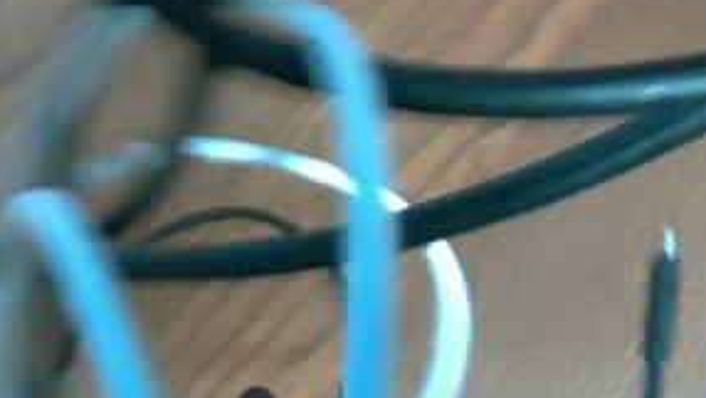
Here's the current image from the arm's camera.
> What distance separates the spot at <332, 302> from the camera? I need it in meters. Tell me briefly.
The camera is separated from the spot at <332, 302> by 0.355 m.
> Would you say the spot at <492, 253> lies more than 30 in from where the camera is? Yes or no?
No.
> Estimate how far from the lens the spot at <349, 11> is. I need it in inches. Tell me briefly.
The spot at <349, 11> appears at a camera distance of 15.7 in.
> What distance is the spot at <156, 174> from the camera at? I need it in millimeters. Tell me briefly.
From where the picture was taken, the spot at <156, 174> is about 383 mm away.
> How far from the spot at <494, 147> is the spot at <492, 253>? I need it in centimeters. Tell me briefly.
The spot at <492, 253> and the spot at <494, 147> sit about 5.0 cm from each other.
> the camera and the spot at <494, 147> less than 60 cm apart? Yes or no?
Yes.
